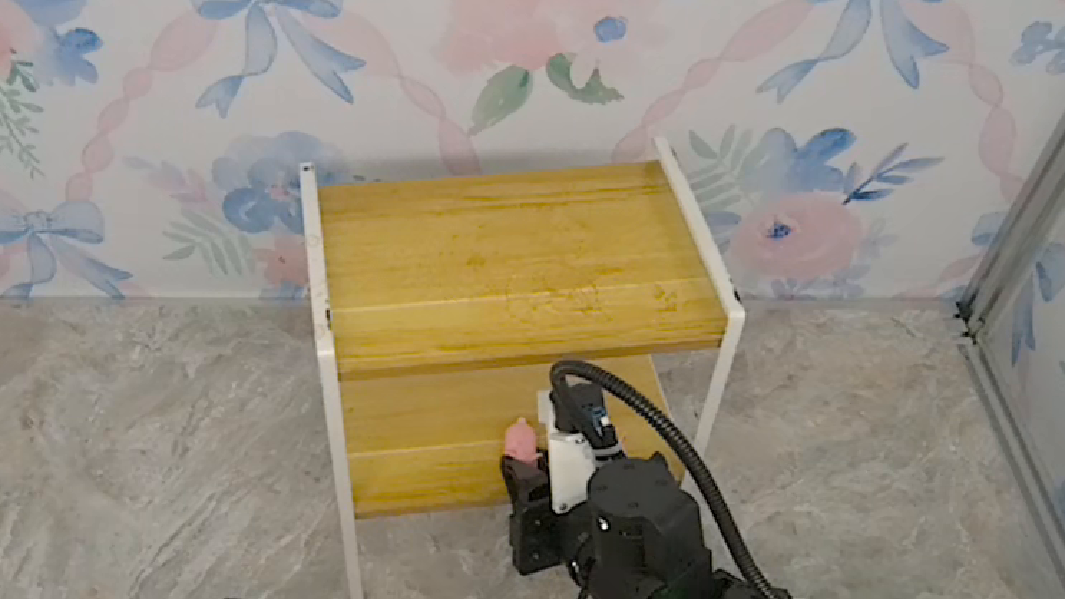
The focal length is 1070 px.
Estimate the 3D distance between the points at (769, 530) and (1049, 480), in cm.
34.5
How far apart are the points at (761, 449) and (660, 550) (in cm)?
49.6
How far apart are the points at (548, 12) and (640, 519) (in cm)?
54.9
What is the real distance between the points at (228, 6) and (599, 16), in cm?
34.3
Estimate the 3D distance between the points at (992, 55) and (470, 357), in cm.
66.0
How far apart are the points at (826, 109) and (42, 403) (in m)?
0.860
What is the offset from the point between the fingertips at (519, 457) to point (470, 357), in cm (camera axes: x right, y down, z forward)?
-4.9, -7.5, -14.4
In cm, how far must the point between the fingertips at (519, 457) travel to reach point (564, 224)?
19.3
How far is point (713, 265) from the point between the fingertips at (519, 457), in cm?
22.5
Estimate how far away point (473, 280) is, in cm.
78.3
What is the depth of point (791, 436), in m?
1.113
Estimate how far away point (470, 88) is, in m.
1.049
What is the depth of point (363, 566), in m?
1.017
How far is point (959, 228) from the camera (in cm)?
118.6
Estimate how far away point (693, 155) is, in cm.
110.6
